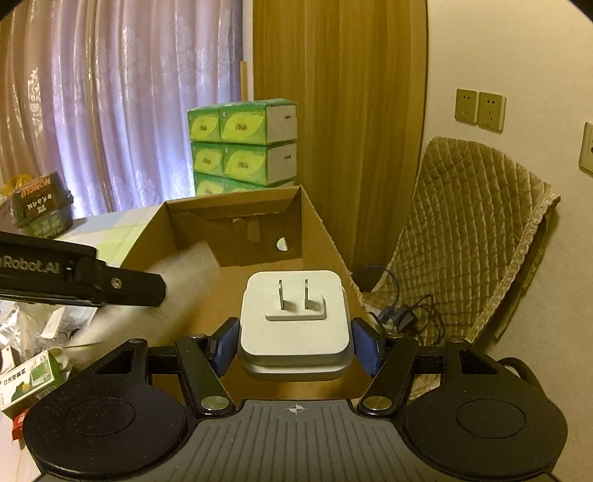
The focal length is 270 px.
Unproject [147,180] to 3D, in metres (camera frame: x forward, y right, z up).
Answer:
(1.431, -0.868, 0.450)

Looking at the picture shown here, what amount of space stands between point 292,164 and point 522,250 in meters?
0.491

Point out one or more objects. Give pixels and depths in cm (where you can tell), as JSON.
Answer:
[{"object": "white two-pin charger plug", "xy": [294, 315], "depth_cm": 12.5}, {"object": "dark tub", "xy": [40, 207]}]

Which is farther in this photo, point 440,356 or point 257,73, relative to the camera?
point 257,73

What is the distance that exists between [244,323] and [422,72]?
2.814 feet

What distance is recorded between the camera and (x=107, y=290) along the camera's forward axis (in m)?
0.098

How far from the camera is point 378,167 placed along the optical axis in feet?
2.541

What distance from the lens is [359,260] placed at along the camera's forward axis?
0.953m

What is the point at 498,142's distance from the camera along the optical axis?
0.461 metres

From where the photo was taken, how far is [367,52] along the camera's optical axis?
0.578 meters

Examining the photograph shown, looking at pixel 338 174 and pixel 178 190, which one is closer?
pixel 338 174

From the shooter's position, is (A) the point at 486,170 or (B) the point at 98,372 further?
(A) the point at 486,170

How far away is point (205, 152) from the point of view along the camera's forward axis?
602 mm

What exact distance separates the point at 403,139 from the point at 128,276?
32.63 inches

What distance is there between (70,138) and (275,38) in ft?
4.567

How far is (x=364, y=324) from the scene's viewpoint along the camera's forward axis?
11.6 cm

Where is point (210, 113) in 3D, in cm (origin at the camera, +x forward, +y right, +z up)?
(53.3, -18.5, 31.4)

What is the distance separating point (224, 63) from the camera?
1.161 metres
